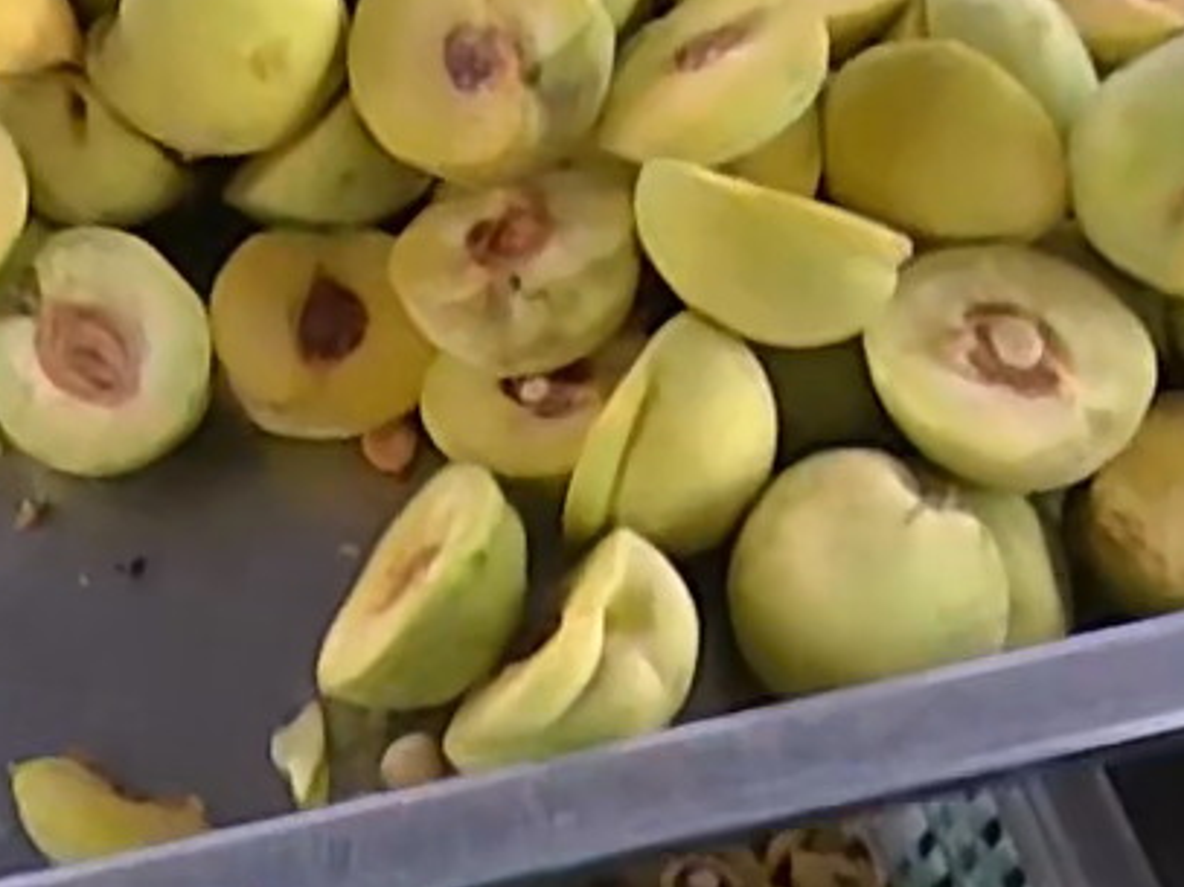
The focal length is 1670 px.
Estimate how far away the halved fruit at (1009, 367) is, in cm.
37.1
